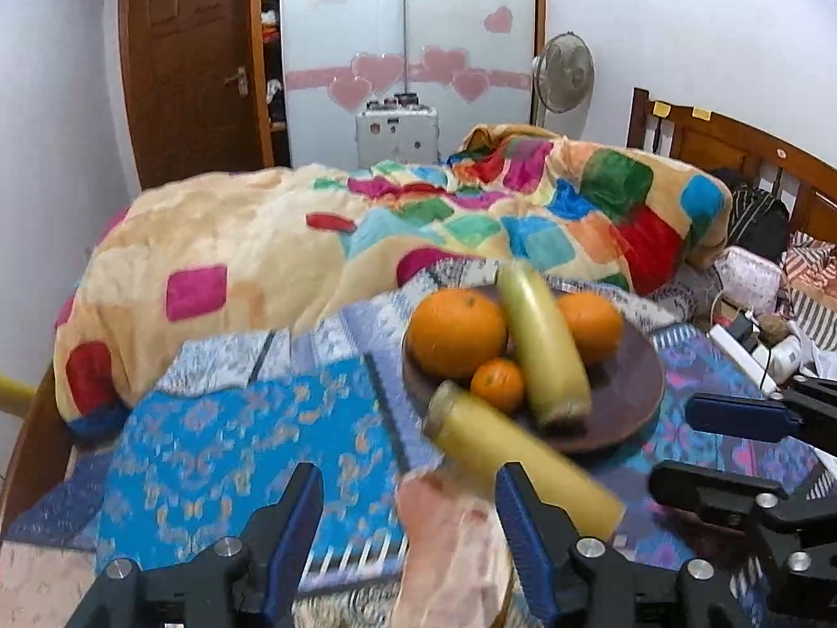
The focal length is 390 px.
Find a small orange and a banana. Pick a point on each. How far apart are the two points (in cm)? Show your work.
Small orange: at (499, 382), depth ~ 22.7 cm
Banana: at (549, 359), depth ~ 21.7 cm
Difference across the image ~ 3.1 cm
Depth difference = 22.7 - 21.7 = 1.0 cm
Distance = sqrt(difference across the image**2 + depth difference**2) = sqrt(3.1**2 + 1.0**2) = 3.3 cm
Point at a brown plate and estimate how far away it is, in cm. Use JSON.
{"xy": [626, 385], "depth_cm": 25.3}
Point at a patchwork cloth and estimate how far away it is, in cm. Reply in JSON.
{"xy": [206, 256], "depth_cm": 48.9}
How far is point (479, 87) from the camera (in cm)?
167.6
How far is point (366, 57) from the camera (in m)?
1.46
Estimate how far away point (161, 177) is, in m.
1.93
